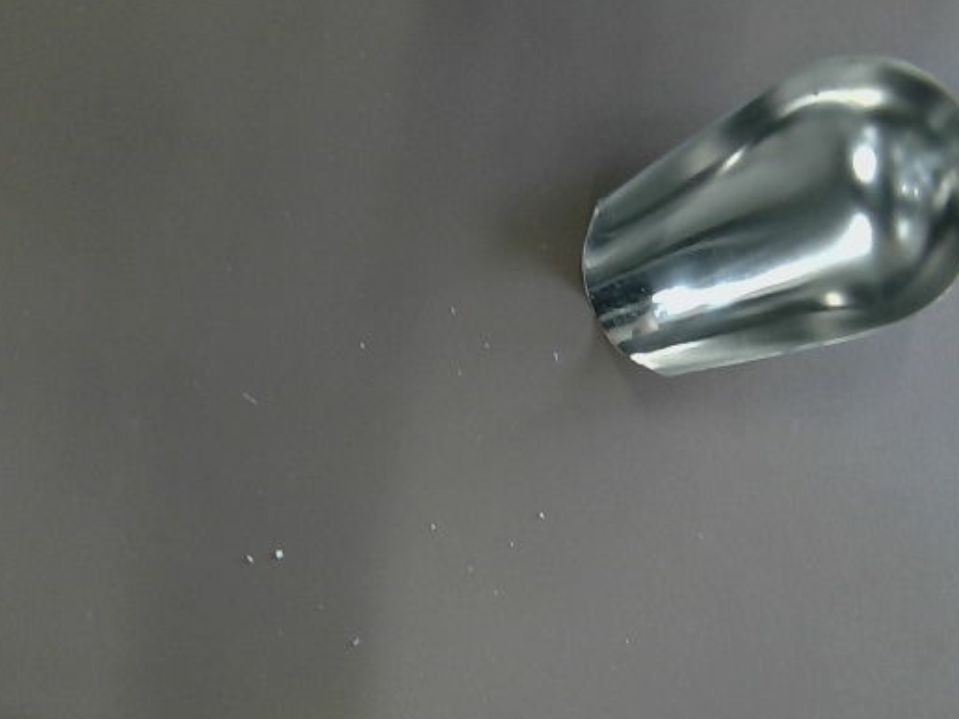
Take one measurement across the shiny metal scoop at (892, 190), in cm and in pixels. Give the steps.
Actual span ≈ 9.5 cm
Edge pixels: (819, 63), (948, 286)
Span in pixels = √((948 - 819)² + (286 - 63)²) = 258 px
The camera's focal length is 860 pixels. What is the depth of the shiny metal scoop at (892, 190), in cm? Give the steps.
Depth = focal length · actual span / span in pixels = 860 · 9.5 / 258 = 31.7 cm
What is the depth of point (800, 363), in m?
0.351
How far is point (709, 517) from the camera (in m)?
0.349
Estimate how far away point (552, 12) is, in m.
0.337
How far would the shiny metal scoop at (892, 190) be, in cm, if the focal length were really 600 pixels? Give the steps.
Depth = focal length · actual span / span in pixels = 600 · 9.5 / 258 = 22.1 cm
